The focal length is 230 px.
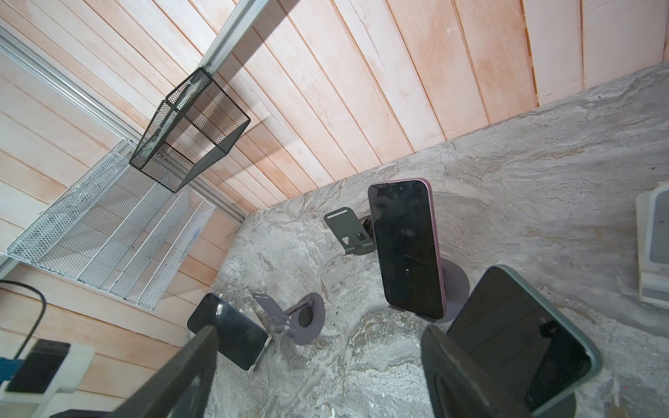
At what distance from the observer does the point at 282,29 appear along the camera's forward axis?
0.415 meters

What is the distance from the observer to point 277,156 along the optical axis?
2.165 feet

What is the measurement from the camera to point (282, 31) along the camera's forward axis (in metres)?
0.418

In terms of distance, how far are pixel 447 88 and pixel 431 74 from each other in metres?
0.037

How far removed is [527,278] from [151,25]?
0.745 m

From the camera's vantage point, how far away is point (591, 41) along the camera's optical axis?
30.7 cm

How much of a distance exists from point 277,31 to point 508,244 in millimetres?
476

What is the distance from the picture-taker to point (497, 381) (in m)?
0.176

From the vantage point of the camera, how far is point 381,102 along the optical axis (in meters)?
0.455

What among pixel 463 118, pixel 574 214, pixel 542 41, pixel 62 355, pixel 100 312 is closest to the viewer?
pixel 62 355

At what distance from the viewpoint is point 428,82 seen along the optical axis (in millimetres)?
402

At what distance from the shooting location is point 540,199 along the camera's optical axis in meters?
0.291

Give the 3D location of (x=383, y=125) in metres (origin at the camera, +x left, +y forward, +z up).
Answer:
(-0.136, 0.487, 0.156)

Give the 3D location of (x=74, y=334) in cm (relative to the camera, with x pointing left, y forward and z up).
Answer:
(62.0, 59.3, -31.0)

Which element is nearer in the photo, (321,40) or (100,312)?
(321,40)

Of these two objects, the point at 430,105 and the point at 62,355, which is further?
the point at 430,105

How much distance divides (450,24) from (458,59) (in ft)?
0.165
